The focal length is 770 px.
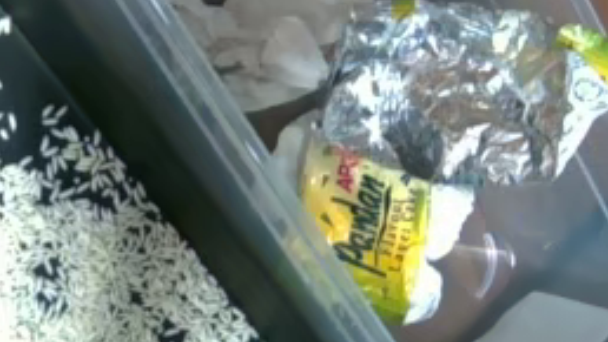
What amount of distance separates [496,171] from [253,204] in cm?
8.5

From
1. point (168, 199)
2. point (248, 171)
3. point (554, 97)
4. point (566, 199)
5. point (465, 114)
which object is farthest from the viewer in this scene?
point (566, 199)

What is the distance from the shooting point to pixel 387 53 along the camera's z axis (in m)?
0.29

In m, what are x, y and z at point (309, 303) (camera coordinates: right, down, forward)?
(0.001, 0.051, 0.297)

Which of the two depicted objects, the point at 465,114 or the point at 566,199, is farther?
the point at 566,199

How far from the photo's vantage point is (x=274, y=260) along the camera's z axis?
29.8 cm

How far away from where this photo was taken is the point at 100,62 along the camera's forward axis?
29.1 cm

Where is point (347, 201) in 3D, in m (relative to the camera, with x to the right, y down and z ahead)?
(0.016, 0.013, 0.324)

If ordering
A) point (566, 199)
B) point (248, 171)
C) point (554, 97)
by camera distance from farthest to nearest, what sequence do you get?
point (566, 199) → point (554, 97) → point (248, 171)

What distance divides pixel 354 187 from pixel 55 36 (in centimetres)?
13.3

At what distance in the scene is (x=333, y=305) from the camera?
0.27 meters

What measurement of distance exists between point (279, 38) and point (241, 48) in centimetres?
1.4

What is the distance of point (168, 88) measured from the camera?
25.1 cm

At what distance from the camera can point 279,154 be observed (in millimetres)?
330

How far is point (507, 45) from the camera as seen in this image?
28.3 cm

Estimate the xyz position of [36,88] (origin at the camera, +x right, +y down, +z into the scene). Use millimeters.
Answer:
(-104, -33, 287)

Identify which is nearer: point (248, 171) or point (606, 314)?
point (248, 171)

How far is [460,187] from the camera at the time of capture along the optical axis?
0.32 m

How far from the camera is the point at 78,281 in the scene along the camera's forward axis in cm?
29.5

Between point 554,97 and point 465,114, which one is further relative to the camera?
point 465,114
